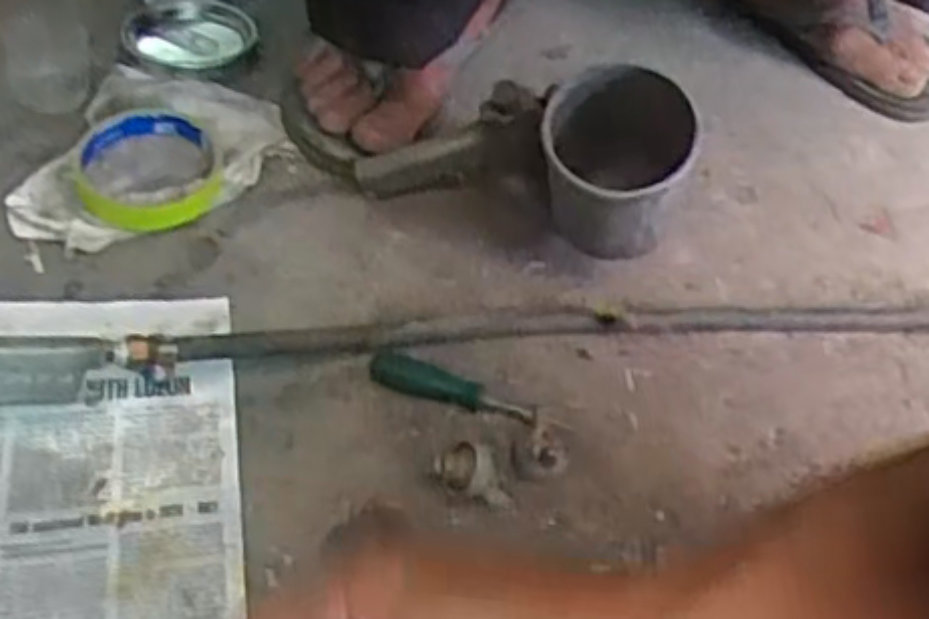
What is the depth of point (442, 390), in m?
0.584
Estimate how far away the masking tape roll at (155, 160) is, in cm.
68.9
